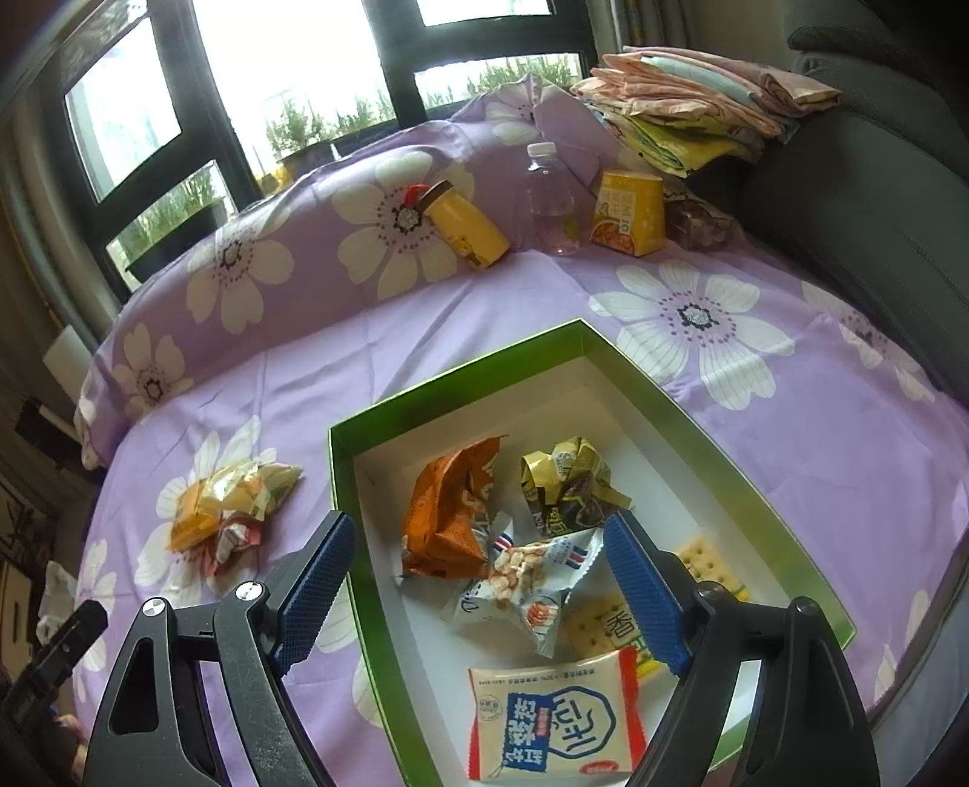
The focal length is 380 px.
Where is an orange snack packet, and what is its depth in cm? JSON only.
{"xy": [446, 525], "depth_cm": 19.9}
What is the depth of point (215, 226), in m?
0.911
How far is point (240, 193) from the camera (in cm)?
83.9
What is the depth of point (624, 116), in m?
0.429
